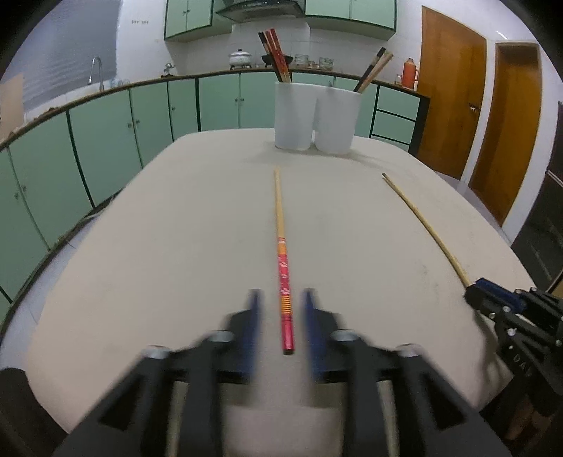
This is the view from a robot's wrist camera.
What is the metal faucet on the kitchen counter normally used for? It supplies water for washing and filling things.
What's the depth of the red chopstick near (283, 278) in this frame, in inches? Somewhere near 5.7 inches.
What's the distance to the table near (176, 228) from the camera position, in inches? It's roughly 7.2 inches from the lens.
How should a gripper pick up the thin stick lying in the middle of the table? Pinch it gently near its middle.
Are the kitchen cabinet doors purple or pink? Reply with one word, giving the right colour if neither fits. Green
